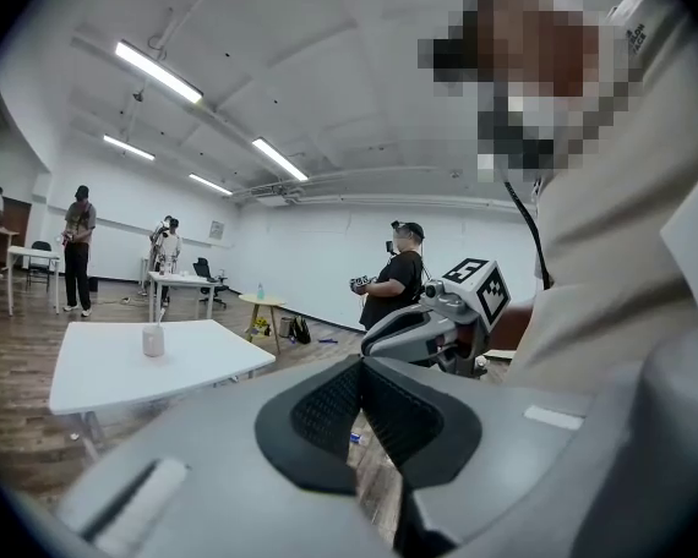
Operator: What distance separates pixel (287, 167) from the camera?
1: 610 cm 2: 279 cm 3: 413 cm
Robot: 2: 279 cm
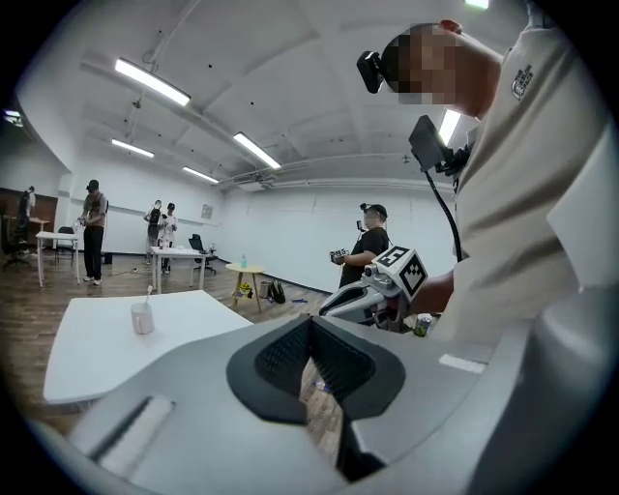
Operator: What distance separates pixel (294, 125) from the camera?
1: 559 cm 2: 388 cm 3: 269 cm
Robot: 3: 269 cm
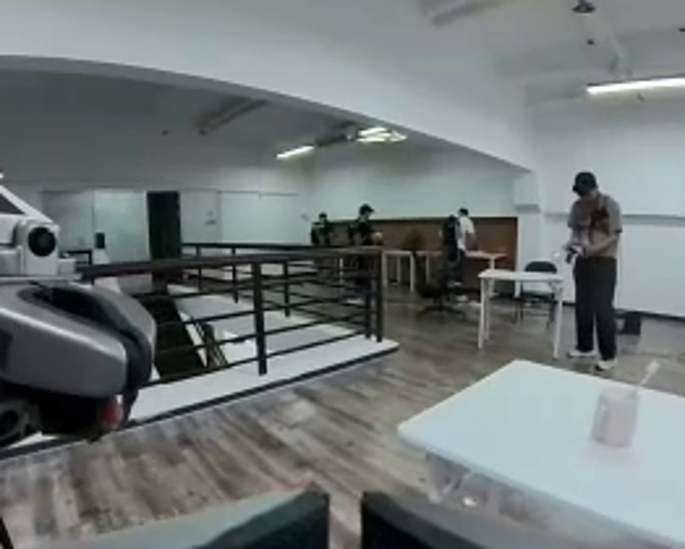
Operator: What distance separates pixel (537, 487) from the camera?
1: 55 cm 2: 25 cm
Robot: 1: 55 cm
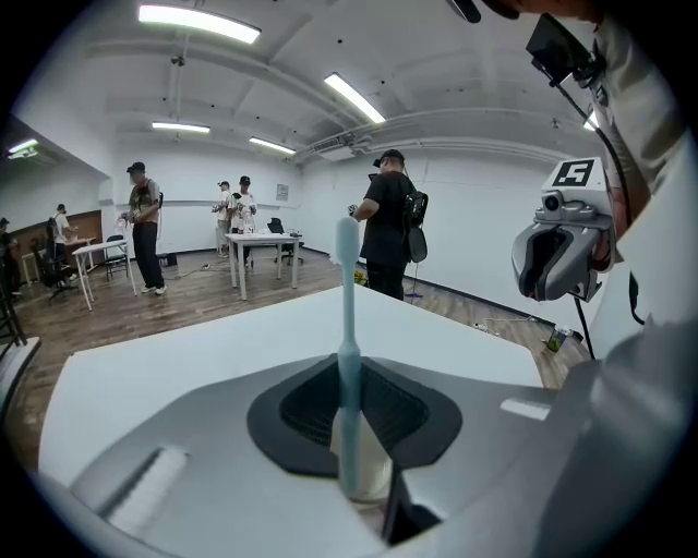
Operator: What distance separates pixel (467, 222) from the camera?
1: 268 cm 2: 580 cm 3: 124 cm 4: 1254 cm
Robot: 1: 268 cm
